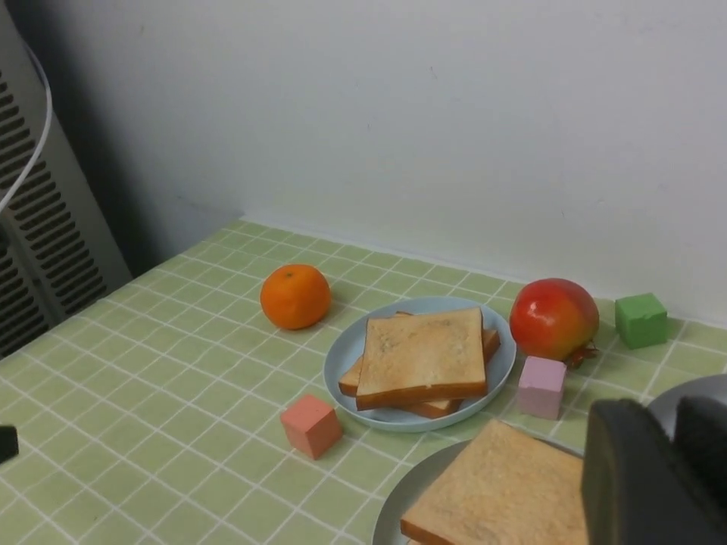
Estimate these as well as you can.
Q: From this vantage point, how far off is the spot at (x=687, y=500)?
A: roughly 3.1 inches
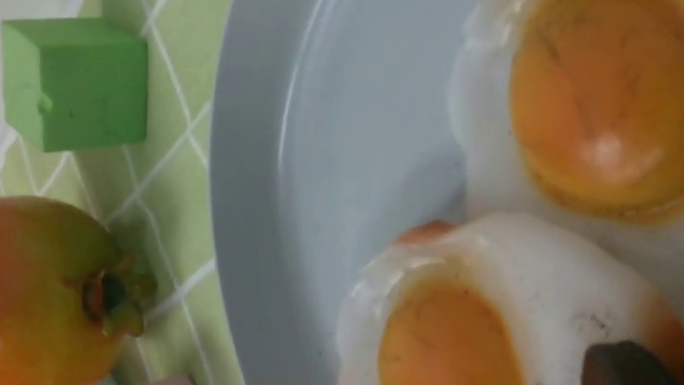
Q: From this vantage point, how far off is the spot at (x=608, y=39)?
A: roughly 4.7 inches
